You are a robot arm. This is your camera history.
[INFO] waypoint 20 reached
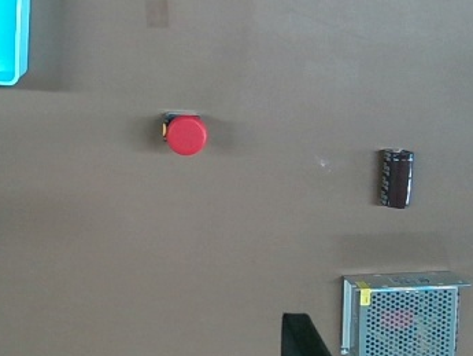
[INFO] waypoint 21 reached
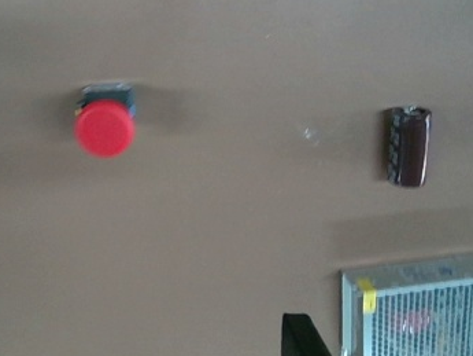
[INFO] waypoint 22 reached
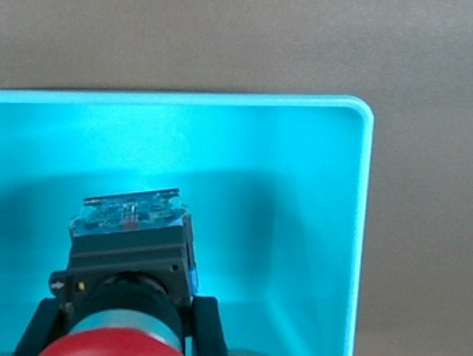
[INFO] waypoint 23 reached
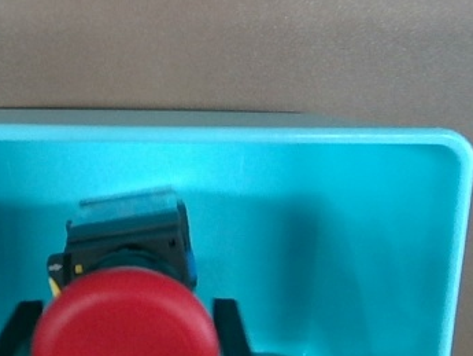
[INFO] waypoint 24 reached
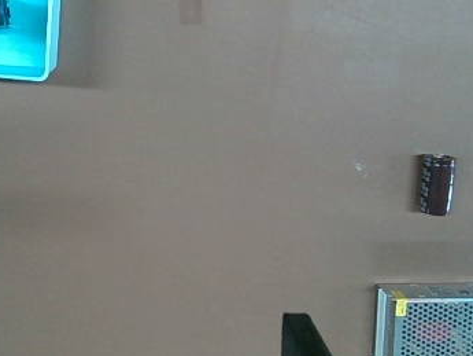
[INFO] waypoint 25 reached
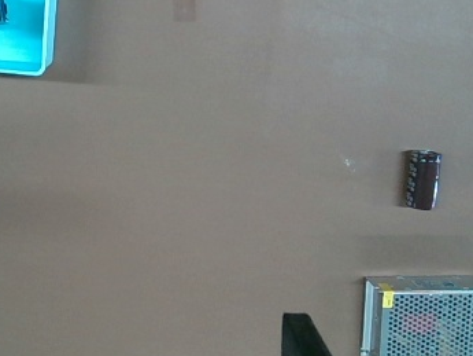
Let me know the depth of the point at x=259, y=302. 63.3cm
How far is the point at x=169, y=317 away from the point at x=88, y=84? 27.9cm
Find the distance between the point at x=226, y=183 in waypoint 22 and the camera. 23.0cm
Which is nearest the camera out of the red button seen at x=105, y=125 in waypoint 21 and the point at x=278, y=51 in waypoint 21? the red button seen at x=105, y=125 in waypoint 21
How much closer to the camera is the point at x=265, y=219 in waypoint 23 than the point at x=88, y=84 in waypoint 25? 35.4cm
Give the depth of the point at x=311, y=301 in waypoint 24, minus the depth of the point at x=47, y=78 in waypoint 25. 8.6cm
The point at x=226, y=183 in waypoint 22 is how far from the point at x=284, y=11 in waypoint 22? 7.5cm
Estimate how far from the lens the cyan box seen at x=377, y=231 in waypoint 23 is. 15.8cm
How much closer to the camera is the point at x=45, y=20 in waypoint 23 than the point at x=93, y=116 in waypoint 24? 38.4cm
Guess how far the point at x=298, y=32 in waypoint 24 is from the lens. 55.5cm
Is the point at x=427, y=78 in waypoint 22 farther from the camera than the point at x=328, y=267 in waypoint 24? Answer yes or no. no
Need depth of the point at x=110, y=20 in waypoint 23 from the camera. 16.6cm
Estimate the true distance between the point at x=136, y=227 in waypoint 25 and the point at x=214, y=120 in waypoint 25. 14.7cm
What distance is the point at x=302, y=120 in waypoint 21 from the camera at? 44.3cm
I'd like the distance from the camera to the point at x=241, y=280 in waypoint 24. 60.9cm
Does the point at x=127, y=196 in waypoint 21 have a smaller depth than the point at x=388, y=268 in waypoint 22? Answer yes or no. no
